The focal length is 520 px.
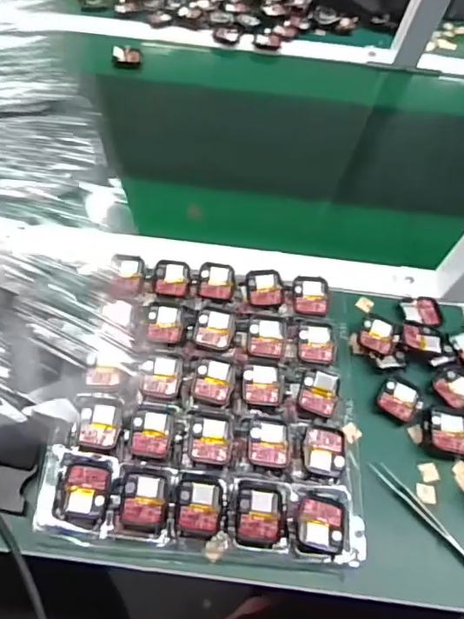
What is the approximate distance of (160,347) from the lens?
1.614 ft

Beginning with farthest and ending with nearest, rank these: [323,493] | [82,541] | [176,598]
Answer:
[176,598] → [323,493] → [82,541]

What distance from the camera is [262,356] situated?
50.5cm

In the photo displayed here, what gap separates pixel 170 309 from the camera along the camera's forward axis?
513 mm

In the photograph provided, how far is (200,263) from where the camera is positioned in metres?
0.546

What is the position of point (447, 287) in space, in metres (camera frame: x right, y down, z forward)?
(0.228, -0.024, 0.590)

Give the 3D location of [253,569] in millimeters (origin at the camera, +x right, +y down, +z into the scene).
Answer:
(15, 212, 429)

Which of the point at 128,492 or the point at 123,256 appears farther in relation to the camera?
the point at 123,256

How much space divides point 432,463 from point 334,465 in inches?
4.08

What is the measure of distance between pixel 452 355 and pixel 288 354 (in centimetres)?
17.1

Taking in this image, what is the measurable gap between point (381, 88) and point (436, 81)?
80 mm

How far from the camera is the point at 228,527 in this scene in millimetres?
424

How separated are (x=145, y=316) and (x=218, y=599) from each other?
78.5cm

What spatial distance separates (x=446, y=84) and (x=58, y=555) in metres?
0.849

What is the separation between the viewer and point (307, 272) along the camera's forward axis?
1.860ft

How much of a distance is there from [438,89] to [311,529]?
72.8cm

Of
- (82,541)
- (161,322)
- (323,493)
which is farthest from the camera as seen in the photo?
(161,322)

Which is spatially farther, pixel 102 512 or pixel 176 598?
pixel 176 598

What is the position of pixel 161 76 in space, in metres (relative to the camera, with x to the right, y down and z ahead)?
(-0.113, -0.362, 0.792)

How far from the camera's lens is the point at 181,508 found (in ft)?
1.389

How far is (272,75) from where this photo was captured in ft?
2.807

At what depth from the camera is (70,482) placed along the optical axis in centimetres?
41.1

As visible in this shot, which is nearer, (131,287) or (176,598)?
(131,287)
